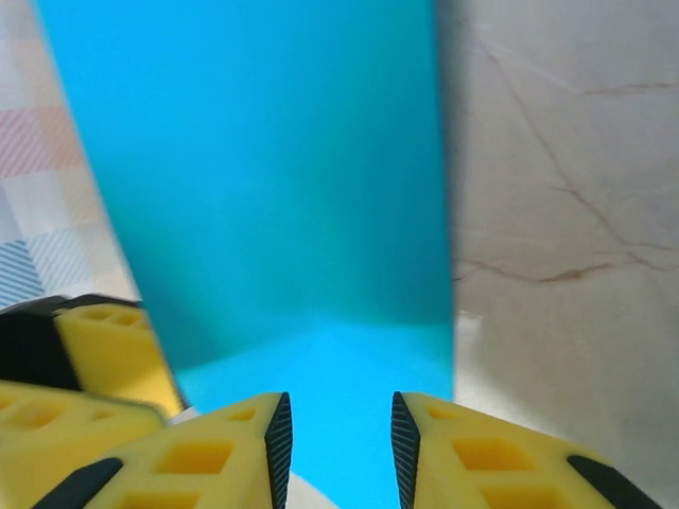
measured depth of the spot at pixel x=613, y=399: 77 mm
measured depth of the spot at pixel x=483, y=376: 97 mm
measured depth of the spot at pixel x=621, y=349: 73 mm
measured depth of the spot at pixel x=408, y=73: 82 mm
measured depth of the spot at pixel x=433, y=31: 78 mm
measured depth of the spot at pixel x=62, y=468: 92 mm
